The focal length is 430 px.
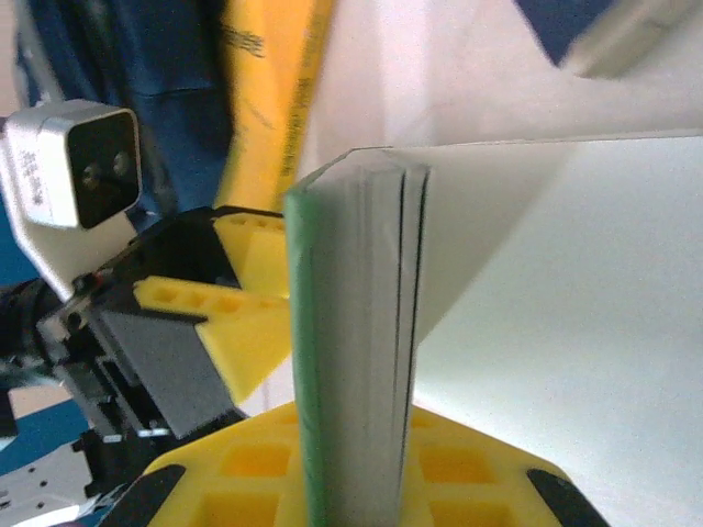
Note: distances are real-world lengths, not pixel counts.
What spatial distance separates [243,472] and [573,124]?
127 mm

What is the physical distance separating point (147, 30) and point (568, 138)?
0.205 m

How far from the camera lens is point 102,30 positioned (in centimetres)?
23.2

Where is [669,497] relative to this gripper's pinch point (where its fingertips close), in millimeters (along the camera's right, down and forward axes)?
(93, 36, 33)

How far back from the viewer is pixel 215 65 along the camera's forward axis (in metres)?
0.249

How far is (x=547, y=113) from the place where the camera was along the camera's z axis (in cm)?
13.3

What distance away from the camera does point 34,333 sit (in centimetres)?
19.5

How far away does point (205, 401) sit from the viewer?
15.5 centimetres

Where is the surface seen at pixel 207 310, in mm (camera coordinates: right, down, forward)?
(-50, 16, 150)

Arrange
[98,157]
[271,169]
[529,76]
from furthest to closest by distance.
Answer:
[271,169] → [98,157] → [529,76]

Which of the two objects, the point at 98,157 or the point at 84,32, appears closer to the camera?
the point at 98,157

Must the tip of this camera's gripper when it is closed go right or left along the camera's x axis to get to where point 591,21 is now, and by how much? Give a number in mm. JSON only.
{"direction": "right", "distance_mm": 52}

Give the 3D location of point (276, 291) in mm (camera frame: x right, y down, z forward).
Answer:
(-38, 15, 225)

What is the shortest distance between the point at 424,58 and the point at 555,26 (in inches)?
2.70

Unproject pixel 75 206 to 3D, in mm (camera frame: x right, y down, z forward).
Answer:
(-103, -21, 161)

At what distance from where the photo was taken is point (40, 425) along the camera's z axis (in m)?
0.679

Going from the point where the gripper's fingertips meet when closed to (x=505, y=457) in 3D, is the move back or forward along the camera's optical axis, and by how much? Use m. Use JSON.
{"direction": "back", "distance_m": 0.028}

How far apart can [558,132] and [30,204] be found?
0.621 ft

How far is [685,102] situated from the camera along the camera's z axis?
10.6 cm

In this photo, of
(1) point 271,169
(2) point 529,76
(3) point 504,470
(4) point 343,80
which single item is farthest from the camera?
(1) point 271,169

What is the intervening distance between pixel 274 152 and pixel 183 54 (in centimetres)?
6.8

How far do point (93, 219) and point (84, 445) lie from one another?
0.369 metres

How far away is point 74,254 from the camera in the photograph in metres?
0.179

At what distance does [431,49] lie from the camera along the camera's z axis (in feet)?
0.526

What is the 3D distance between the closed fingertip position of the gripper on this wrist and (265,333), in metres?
0.066

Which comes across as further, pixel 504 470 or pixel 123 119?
pixel 123 119

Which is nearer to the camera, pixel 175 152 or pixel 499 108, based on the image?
pixel 499 108
